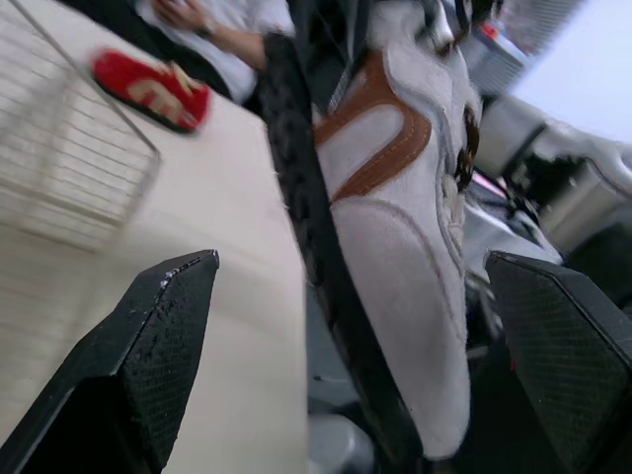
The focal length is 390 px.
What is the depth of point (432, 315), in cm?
10.4
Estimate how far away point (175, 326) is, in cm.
7.3
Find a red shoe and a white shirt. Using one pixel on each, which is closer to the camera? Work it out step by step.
Red shoe: pixel (161, 93), depth ~ 49.1 cm
White shirt: pixel (242, 15), depth ~ 99.1 cm
Compare the depths: 49.1 < 99.1
Closer: red shoe
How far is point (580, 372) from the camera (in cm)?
6.7
